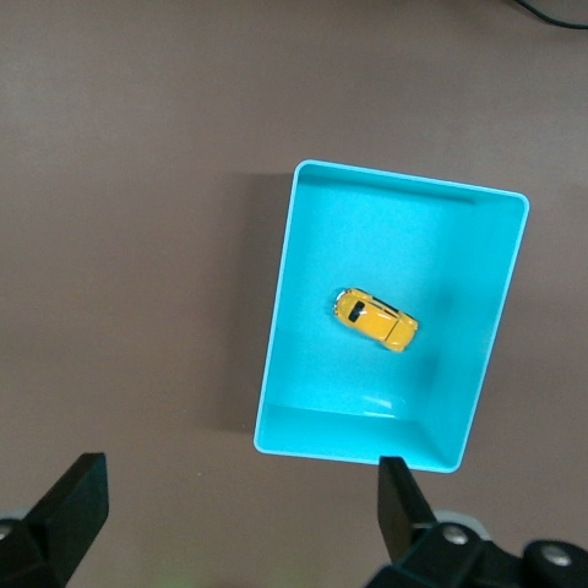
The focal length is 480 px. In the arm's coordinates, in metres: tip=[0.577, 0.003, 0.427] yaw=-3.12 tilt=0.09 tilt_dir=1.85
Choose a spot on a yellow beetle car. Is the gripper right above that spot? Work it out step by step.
Yellow beetle car: at (364, 312)
Going straight down, the gripper lands at: (257, 272)
Gap right in the picture ≈ 0.124 m
Gap up in the picture ≈ -0.043 m
Picture right, in the arm's axes = (cos(yaw), sin(yaw)) = (cos(-3.12), sin(-3.12)) = (-1.000, -0.022)
Picture up, in the arm's axes = (-sin(yaw), cos(yaw)) = (0.022, -1.000)
Move = gap right · picture right + gap up · picture up = 0.124 · (-1.000, -0.022) + (-0.043) · (0.022, -1.000) = (-0.125, 0.040) m
Goal = tip + move = (0.577, 0.003) + (-0.125, 0.040) = (0.452, 0.043) m
Length of the move = √((-0.125)² + 0.040²) = 0.131 m
Lined up (within 0.02 m)? 0.131 ≥ 0.02, so no
